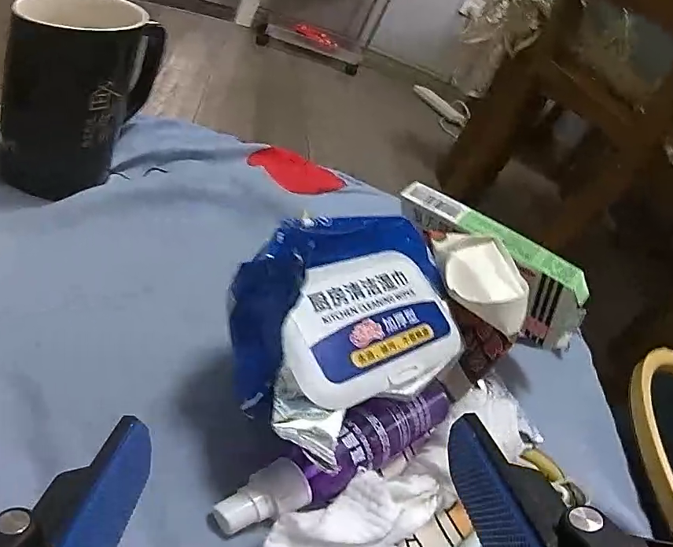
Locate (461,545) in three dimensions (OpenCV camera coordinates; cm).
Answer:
(5.8, 11.9, 18.5)

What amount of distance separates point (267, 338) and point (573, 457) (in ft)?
0.772

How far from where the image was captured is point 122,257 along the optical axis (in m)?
0.245

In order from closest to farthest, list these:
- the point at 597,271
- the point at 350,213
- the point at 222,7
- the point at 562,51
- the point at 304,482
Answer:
the point at 304,482
the point at 350,213
the point at 562,51
the point at 597,271
the point at 222,7

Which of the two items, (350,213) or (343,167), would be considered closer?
(350,213)

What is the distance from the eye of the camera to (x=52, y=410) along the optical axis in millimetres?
168

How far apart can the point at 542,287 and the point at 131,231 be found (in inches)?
9.41

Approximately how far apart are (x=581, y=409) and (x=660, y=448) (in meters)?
0.072

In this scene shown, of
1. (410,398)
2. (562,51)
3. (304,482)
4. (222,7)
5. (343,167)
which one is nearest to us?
(304,482)

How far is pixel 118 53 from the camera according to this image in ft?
0.714

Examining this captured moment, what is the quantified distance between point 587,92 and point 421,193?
565 mm

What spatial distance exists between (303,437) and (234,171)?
0.221m

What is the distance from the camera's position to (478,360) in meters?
0.256

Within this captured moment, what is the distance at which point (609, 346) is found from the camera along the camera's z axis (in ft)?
3.038

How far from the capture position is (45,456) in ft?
0.501

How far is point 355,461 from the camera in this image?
7.50 inches

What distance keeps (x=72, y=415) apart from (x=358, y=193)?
0.290m

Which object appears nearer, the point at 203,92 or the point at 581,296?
the point at 581,296

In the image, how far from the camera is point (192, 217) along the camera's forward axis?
0.958 ft

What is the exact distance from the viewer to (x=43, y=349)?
185 mm

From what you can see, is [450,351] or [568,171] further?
[568,171]

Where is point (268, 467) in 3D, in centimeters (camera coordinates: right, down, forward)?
(-2.7, 7.8, 18.2)

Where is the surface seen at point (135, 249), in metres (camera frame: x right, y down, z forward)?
(-0.111, -0.015, 0.254)
